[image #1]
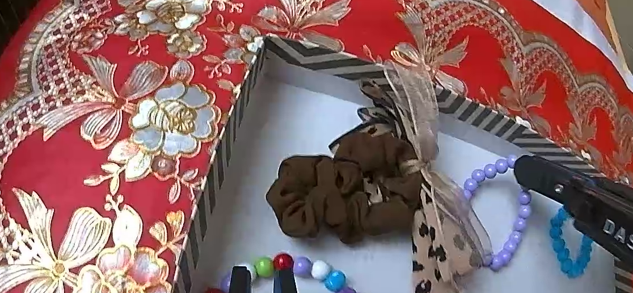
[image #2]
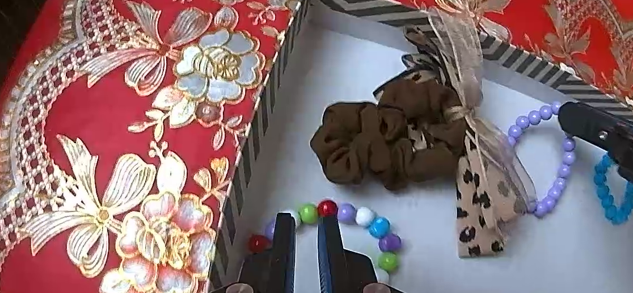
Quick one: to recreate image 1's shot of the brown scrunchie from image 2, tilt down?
no
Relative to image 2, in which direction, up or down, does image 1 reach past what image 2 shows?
up
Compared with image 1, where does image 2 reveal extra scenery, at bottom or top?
bottom
